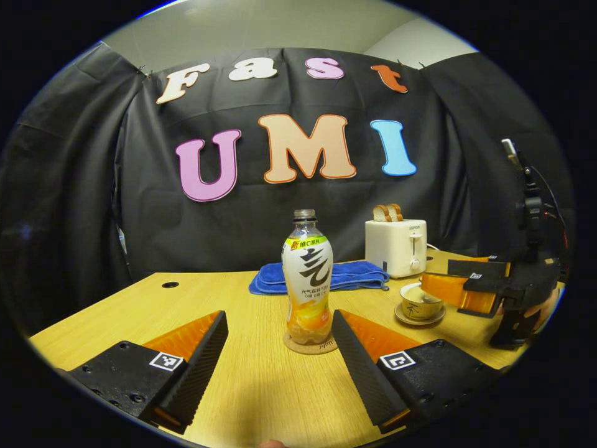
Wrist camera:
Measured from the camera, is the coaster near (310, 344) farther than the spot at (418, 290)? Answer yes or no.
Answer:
no
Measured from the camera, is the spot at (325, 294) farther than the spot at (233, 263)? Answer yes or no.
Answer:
no
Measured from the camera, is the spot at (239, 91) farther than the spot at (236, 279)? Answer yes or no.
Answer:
yes
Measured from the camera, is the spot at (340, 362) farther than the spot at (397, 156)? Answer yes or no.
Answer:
no
